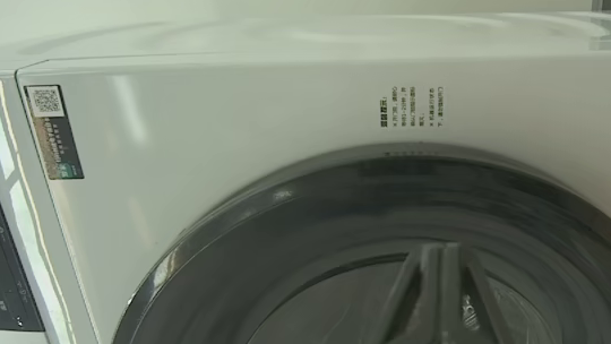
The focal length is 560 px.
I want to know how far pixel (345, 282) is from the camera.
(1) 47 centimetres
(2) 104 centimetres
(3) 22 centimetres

(1)

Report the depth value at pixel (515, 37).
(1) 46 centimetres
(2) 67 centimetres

(1)

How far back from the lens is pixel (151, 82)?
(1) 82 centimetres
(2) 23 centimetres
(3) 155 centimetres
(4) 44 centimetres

(4)

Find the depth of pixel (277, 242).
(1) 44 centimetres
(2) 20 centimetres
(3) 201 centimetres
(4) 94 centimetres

(1)

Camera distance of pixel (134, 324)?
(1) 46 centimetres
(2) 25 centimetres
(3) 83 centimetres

(1)

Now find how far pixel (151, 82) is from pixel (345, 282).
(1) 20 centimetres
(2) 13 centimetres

(1)

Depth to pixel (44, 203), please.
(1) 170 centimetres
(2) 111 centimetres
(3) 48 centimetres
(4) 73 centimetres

(3)

